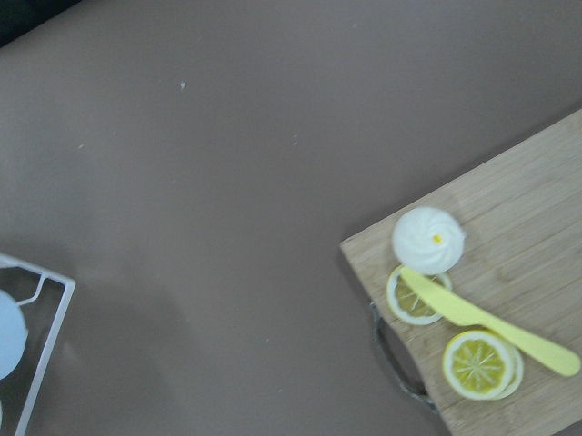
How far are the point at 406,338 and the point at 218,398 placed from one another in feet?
0.606

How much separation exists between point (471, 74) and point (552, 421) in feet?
1.060

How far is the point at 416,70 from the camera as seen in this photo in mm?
409

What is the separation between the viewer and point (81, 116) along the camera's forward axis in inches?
16.61

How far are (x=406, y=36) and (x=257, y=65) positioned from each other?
0.482 ft

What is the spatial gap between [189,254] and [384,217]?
0.190m

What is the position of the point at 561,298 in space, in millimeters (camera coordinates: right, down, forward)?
(241, 70, 376)

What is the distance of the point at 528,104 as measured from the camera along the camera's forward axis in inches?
15.82

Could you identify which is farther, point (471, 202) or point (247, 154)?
point (247, 154)

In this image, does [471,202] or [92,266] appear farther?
[92,266]

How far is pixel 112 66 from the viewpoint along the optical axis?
16.66 inches

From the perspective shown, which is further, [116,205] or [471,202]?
[116,205]

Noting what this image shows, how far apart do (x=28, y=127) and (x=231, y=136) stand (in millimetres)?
206

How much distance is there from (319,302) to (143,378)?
184mm

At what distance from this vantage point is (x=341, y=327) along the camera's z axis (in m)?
0.398

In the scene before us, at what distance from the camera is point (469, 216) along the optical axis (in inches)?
15.12

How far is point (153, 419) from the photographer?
40.3 centimetres

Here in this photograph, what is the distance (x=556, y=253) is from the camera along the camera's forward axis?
37.8 centimetres

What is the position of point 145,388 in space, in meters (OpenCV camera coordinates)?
(-0.140, 0.161, 0.405)

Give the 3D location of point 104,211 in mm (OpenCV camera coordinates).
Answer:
(-184, -9, 416)

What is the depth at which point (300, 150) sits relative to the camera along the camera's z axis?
0.409m
